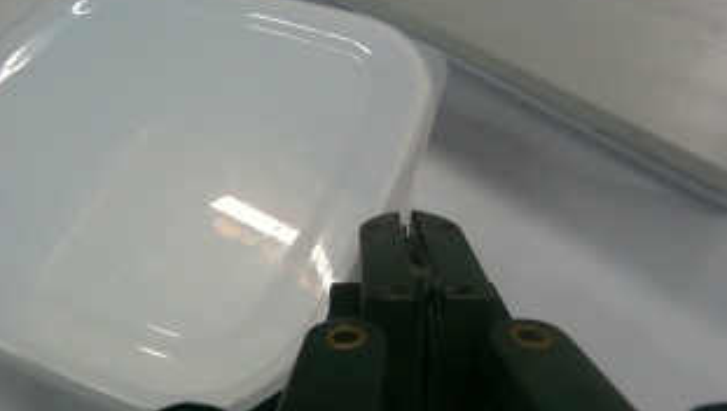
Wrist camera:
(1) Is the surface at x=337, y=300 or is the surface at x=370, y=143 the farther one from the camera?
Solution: The surface at x=370, y=143
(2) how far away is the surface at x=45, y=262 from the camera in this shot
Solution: 17 cm
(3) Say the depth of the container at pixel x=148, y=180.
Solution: 19 cm
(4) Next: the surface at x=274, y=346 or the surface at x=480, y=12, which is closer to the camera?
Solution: The surface at x=274, y=346
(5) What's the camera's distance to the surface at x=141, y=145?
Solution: 19 cm
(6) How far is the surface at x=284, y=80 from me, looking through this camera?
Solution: 21 cm
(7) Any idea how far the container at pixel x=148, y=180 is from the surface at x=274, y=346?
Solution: 8 cm
